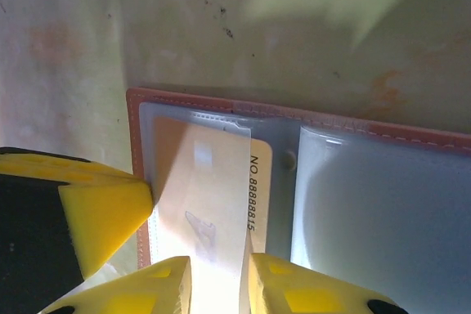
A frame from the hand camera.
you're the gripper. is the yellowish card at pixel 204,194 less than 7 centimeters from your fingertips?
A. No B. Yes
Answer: B. Yes
